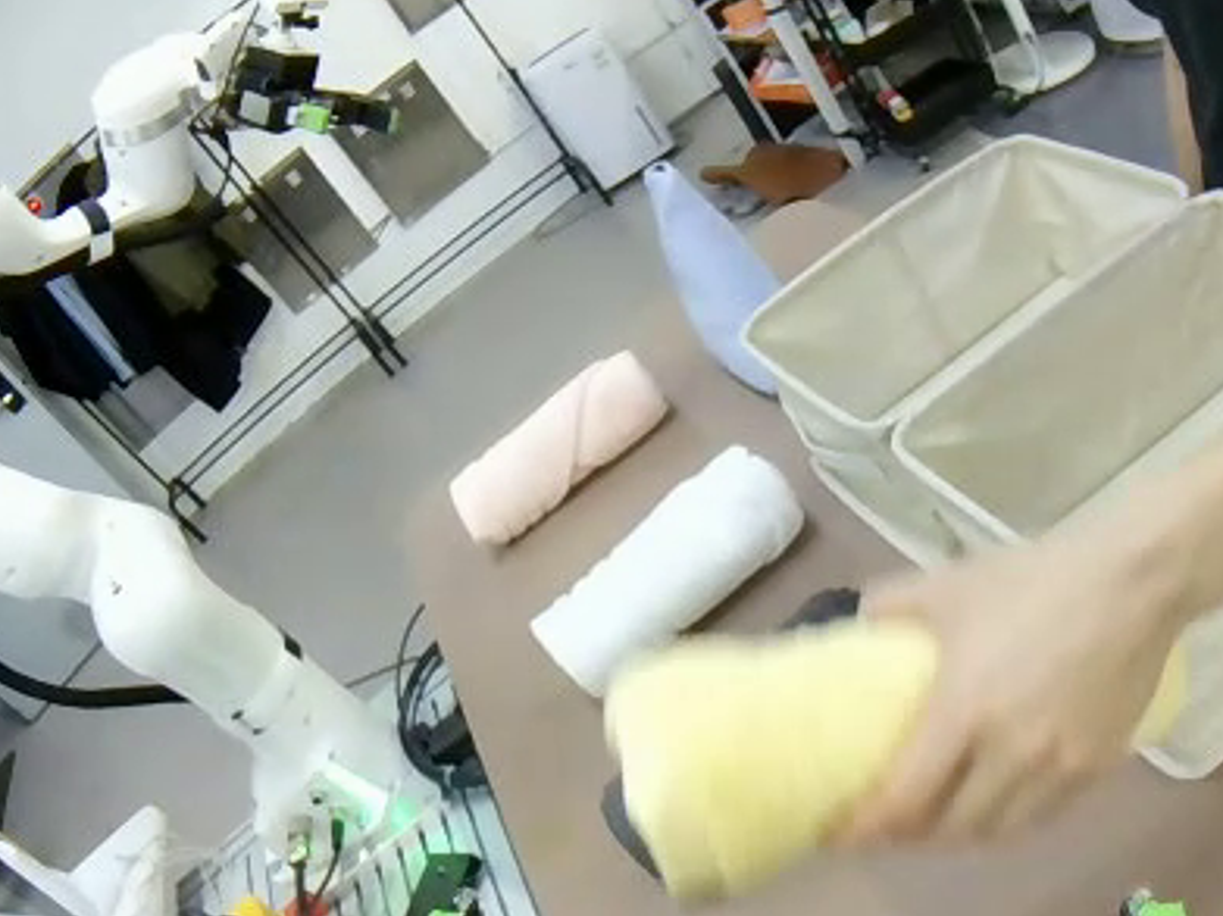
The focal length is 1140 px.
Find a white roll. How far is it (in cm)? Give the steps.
Pixel: (727, 520)
Edge pixels: (553, 660), (783, 476)
Span in the image = √((783 - 553)² + (660 - 476)²) = 295 px
True span ≈ 21.0 cm
Distance = focal length · true span / span in the image = 1140 · 21.0 / 295 = 81.2 cm
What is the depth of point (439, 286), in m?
4.32
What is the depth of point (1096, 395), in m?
0.69
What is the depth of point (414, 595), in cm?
289.2
